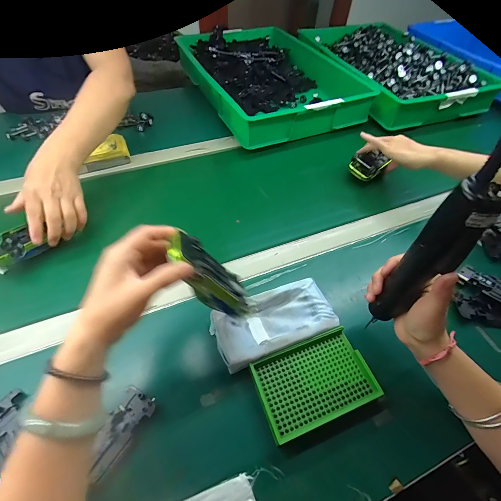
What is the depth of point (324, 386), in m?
0.33
